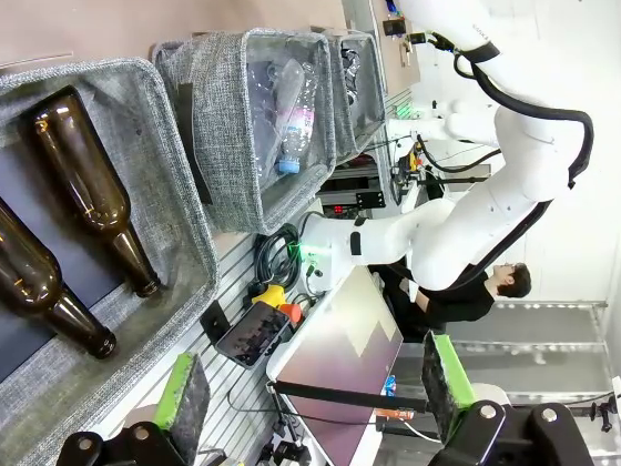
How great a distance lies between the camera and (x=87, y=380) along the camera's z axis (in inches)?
10.76

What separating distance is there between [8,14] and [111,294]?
0.268 meters

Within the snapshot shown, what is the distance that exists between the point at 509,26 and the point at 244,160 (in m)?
3.245

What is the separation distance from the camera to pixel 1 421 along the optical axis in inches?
8.45

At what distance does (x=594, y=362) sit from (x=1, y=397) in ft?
14.380

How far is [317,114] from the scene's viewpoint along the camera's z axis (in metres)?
0.635

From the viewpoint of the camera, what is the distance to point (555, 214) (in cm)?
331.5

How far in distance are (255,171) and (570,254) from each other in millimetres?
4058

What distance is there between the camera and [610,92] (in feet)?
8.235

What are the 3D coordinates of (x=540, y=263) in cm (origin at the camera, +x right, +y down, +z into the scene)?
(235.5, 29.2, 364.6)

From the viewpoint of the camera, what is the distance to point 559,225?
3.345 m

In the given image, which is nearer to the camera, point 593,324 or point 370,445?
point 370,445

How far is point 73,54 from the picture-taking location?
29.1cm

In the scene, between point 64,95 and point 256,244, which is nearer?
point 64,95

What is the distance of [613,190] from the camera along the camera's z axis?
2.906m

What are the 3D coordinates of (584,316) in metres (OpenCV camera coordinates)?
(3.005, 0.880, 3.609)

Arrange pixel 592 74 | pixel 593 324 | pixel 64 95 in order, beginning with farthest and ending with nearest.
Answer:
pixel 593 324 > pixel 592 74 > pixel 64 95

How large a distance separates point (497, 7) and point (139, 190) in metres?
3.327

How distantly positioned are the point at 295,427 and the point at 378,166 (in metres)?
1.509

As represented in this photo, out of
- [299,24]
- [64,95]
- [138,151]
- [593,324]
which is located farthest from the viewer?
[593,324]

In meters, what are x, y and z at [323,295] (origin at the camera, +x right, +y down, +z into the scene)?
(0.036, 0.173, 1.104)

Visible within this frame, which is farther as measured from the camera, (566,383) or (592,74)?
(566,383)

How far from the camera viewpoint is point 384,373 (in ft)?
3.959
